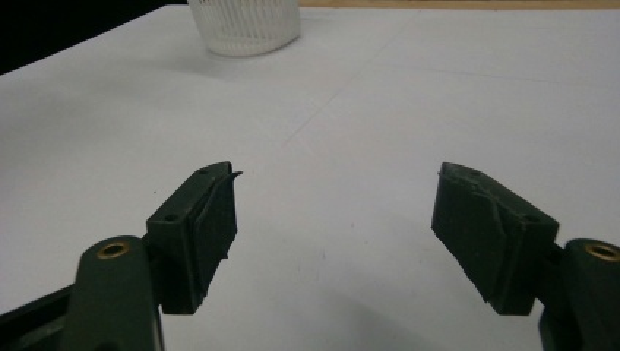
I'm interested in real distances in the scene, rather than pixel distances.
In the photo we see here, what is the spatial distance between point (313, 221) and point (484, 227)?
0.101m

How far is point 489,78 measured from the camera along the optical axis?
0.242 metres

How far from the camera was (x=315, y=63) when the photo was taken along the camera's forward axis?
12.31 inches

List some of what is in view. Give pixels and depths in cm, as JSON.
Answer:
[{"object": "basket", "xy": [243, 29], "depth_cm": 33.1}]

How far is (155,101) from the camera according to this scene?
0.308m

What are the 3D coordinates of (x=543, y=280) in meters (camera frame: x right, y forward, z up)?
(0.052, 0.070, -0.023)

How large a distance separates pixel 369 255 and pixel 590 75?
0.213m

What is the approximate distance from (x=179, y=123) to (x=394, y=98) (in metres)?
0.178

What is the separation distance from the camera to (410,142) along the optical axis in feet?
0.668

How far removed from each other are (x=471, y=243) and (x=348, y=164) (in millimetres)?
117

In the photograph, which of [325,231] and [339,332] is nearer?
[339,332]

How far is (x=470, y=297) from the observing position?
0.129 meters

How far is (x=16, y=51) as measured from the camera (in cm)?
53.7

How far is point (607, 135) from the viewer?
0.180 metres

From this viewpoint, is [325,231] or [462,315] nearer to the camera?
[462,315]

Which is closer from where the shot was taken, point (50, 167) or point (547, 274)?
point (547, 274)

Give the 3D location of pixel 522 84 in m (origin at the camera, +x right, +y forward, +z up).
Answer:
(0.155, 0.229, 0.066)

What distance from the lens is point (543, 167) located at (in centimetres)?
17.2
